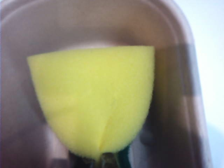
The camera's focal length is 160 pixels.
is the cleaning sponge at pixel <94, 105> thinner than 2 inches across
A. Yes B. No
B.
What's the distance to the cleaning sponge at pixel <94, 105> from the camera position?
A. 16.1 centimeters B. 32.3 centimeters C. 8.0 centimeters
C.
